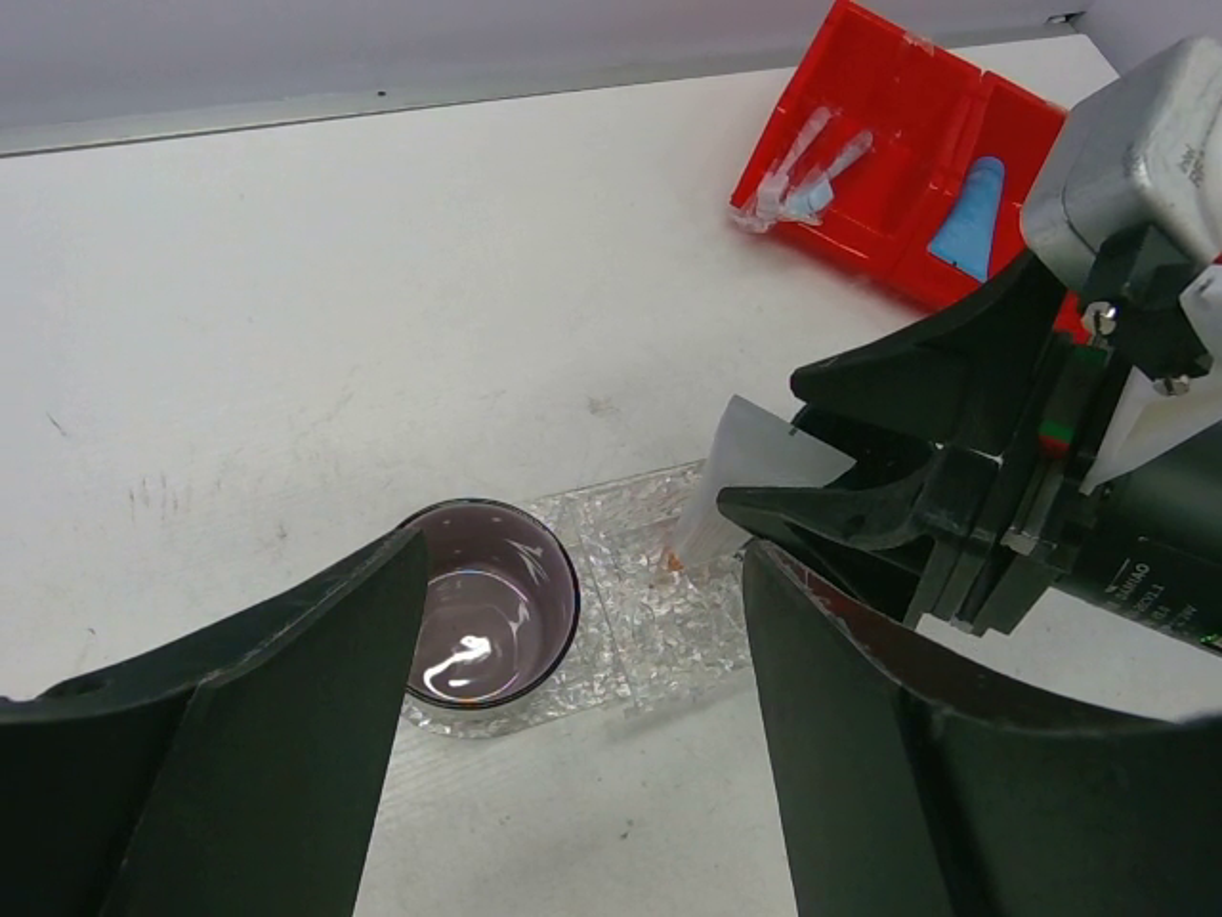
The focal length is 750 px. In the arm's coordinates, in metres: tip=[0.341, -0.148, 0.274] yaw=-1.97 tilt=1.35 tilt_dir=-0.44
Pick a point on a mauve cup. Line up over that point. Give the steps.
Mauve cup: pixel (503, 606)
Going straight down, the gripper lands at: (514, 693)
Error right in the image ≈ -0.004 m
Error up in the image ≈ 0.055 m
Image right, in the arm's axes = (cos(yaw), sin(yaw)) = (cos(-1.97), sin(-1.97)) = (-0.389, -0.921)
Image up, in the arm's axes = (-sin(yaw), cos(yaw)) = (0.921, -0.389)
Move = error right · image right + error up · image up = -0.004 · (-0.389, -0.921) + 0.055 · (0.921, -0.389) = (0.052, -0.018) m
Goal = tip + move = (0.341, -0.148) + (0.052, -0.018) = (0.393, -0.166) m
Distance to move = √(0.052² + (-0.018)²) = 0.055 m
Lined up already (within 0.02 m)? 0.055 ≥ 0.02, so no
